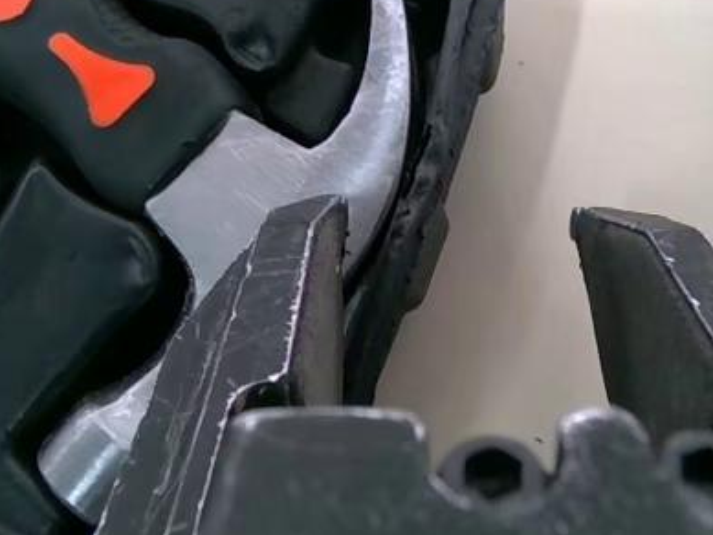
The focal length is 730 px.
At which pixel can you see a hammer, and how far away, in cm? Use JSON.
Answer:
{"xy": [275, 180], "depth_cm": 11.8}

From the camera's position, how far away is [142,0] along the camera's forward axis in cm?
13.8

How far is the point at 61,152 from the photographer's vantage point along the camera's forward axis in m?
0.13

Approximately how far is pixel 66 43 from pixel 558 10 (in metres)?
0.10

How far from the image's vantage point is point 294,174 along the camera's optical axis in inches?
4.64

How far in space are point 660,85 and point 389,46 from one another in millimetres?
55

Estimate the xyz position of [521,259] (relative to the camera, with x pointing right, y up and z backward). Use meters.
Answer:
(0.029, 0.002, -0.127)

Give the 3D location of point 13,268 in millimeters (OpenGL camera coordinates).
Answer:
(-56, 0, -125)

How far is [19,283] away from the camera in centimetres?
12.4

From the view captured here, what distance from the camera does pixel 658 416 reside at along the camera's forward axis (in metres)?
0.07

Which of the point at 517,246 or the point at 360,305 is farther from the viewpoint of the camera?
the point at 517,246

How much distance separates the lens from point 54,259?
12.4cm

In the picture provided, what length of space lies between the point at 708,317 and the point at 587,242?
0.03m

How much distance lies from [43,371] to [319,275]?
2.53 inches

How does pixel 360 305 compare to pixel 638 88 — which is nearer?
pixel 360 305

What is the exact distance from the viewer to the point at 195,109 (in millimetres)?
125

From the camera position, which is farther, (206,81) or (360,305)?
(206,81)

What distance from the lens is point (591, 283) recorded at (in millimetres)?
97
